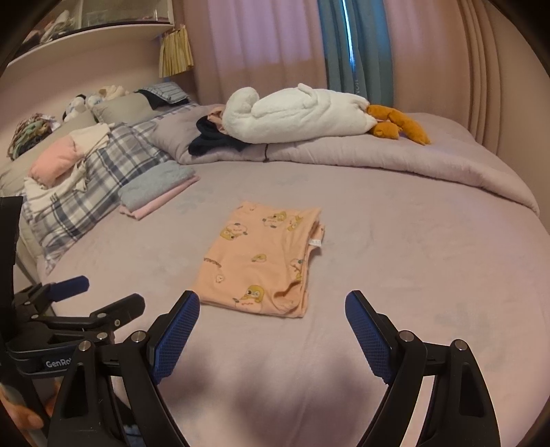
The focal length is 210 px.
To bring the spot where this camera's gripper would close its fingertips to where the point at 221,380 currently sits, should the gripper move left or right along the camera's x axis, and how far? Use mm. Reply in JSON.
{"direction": "left", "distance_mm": 64}

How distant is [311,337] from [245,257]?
6.18 inches

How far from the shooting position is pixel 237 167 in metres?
0.708

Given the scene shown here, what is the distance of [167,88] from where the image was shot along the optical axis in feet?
3.372

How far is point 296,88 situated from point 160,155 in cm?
66.7

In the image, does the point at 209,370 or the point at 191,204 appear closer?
the point at 209,370

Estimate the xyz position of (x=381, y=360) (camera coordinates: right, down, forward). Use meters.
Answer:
(0.042, 0.049, 0.066)

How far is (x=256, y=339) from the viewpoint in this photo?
9.53 inches

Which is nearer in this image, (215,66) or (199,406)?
(199,406)

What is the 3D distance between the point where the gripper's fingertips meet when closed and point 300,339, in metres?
0.141

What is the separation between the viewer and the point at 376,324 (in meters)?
0.078

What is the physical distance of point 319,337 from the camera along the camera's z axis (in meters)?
0.235

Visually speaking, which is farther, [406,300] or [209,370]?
[406,300]

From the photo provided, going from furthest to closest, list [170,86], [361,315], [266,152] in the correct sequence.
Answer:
[170,86], [266,152], [361,315]

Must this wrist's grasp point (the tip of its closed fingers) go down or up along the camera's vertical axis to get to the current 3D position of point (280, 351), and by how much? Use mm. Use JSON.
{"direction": "down", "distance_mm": 99}

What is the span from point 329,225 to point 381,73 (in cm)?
115.9

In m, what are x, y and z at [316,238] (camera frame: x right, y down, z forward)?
(0.068, 0.002, 0.353)

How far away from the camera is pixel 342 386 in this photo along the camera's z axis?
7.16 inches

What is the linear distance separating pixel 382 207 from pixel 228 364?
0.417 meters

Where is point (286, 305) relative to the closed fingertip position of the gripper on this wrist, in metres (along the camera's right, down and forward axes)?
(0.013, 0.049, 0.126)

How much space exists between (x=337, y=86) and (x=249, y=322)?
132.3 cm

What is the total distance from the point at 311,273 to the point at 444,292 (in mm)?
219

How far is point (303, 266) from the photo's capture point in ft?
0.960

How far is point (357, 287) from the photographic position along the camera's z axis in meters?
0.283

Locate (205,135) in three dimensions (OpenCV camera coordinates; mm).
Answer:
(-268, -390, 720)

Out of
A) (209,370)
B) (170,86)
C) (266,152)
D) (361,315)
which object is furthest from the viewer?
(170,86)

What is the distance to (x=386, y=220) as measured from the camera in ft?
1.274
